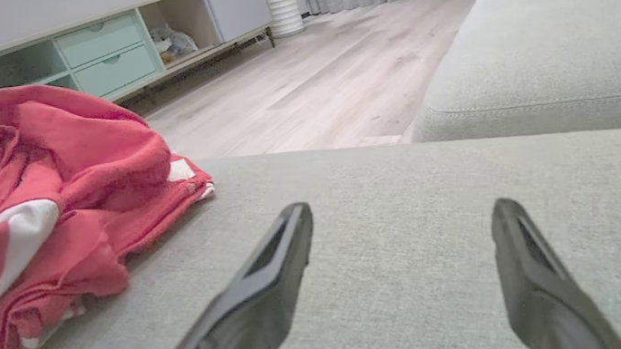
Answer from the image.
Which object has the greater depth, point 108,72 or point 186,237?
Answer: point 108,72
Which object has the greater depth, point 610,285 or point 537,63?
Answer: point 537,63
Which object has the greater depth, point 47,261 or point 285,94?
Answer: point 285,94
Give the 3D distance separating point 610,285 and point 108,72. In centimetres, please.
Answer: 234.8
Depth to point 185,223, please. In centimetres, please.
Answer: 36.7
